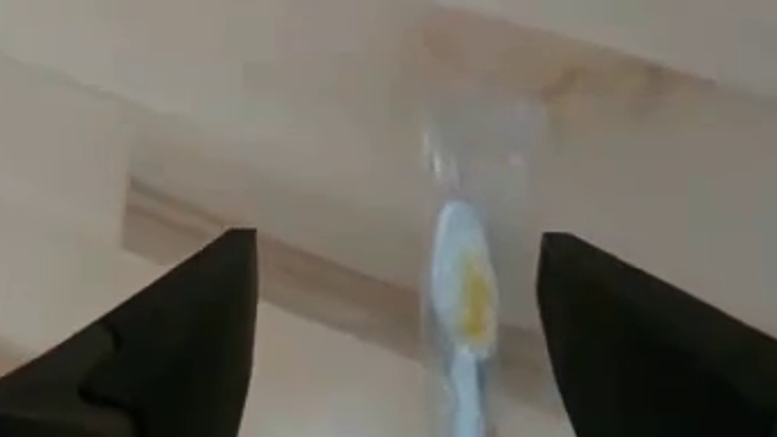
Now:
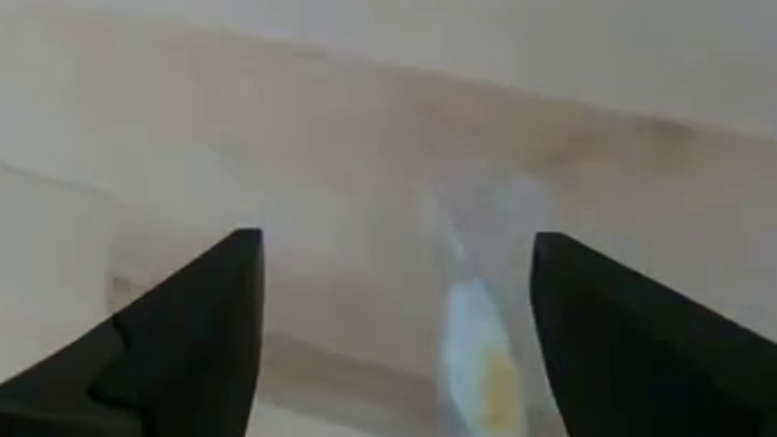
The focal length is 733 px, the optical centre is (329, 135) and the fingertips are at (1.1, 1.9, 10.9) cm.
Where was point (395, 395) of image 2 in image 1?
[379, 301]
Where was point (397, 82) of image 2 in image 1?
[404, 9]
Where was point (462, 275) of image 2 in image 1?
[452, 195]
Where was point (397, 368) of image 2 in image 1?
[382, 277]
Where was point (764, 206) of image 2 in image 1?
[735, 149]
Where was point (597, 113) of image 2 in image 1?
[589, 49]
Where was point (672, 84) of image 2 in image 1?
[662, 28]
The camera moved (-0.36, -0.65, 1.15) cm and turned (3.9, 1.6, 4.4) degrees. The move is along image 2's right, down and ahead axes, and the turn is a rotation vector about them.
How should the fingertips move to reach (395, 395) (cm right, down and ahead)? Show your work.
Same point in image 1: (379, 301)
Lens distortion: small
Corrected for the turn = (379, 301) rotated by (-3.9, -1.6, -4.4) degrees = (374, 350)
Shift in y = 350 - 395 = -45 px
Pixels from centre = 350 - 135 = 215 px
Depth = (focal length * move down - pixels from centre * move ahead) / shift = (733 * (-0.65) - 215 * 1.15) / (-45) = (-476.45 - 247.25) / (-45) = -723.7 / (-45) = 16.1 cm
Right of the camera = (x - centre x) * depth / focal length = (395 - 329) * 16.1 / 733 = 1.4 cm
Down from the camera = (y - centre y) * depth / focal length = (395 - 135) * 16.1 / 733 = 5.7 cm
Offset = (right, down, depth) - fingertips = (1.4, 5.7, 16.1) - (1.1, 1.9, 10.9) = (0.3, 3.8, 5.2) cm
If I closed now, would that point be between the fingertips? no
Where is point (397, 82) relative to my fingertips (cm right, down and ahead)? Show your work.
Same point in image 1: (404, 9)
Lens distortion: small
Corrected for the turn = (404, 9) rotated by (-3.9, -1.6, -4.4) degrees = (375, 56)
Shift in y = 56 - 82 = -26 px
Pixels from centre = 56 - 135 = -79 px
Depth = (focal length * move down - pixels from centre * move ahead) / shift = (733 * (-0.65) - (-79) * 1.15) / (-26) = (-476.45 - (-90.85)) / (-26) = -385.6 / (-26) = 14.8 cm
Right of the camera = (x - centre x) * depth / focal length = (397 - 329) * 14.8 / 733 = 1.4 cm
Down from the camera = (y - centre y) * depth / focal length = (82 - 135) * 14.8 / 733 = -1.1 cm
Offset = (right, down, depth) - fingertips = (1.4, -1.1, 14.8) - (1.1, 1.9, 10.9) = (0.3, -3.0, 3.9) cm
If I closed now, would that point be between the fingertips? no
